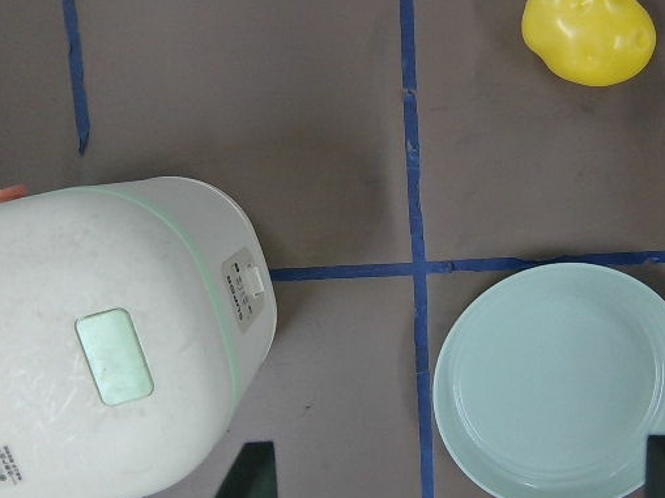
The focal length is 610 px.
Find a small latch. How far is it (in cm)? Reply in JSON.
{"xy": [254, 281], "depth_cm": 39.2}
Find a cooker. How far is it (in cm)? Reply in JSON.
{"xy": [110, 375], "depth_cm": 28.7}
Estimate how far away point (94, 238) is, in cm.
28.1
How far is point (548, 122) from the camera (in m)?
0.454
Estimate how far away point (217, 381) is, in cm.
30.6
